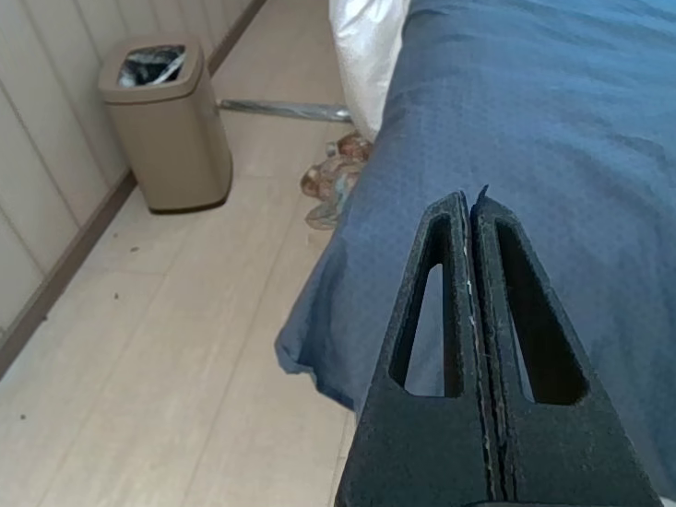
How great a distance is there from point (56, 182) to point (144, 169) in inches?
5.63

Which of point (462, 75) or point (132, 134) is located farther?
point (132, 134)

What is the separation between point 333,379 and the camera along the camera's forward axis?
0.46 meters

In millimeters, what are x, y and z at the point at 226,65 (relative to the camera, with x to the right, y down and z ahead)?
(-285, -489, 1590)

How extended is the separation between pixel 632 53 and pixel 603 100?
84 mm

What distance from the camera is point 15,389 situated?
1.00 meters

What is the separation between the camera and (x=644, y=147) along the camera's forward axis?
37.8cm

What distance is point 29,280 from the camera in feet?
3.47

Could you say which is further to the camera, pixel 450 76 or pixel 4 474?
pixel 4 474

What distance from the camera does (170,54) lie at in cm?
114.6

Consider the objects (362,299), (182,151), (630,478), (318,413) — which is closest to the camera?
(630,478)

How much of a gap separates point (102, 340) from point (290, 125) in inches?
24.21

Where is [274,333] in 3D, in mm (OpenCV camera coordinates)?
(-100, 130, 1000)

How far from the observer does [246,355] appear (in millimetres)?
979

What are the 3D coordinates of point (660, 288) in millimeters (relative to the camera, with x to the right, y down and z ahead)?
(197, 21, 343)

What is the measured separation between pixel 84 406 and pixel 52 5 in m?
0.64

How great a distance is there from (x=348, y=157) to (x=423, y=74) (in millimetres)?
773

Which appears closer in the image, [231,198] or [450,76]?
[450,76]

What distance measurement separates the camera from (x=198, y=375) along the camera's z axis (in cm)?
96.4

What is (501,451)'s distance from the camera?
2.89 inches

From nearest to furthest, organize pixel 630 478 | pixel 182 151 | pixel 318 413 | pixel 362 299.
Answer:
pixel 630 478 < pixel 362 299 < pixel 318 413 < pixel 182 151

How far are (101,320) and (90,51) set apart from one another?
0.48m

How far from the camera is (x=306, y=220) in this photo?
116.5cm
